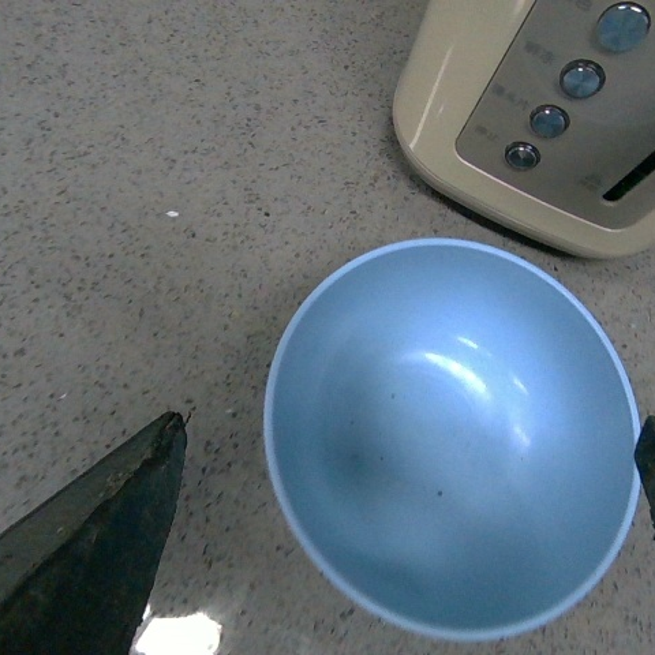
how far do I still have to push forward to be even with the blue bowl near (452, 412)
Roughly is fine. 11cm.
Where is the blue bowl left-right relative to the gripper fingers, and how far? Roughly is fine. Right: 3cm.
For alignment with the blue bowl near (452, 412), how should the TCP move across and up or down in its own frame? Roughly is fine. Right: 3cm / down: 8cm.
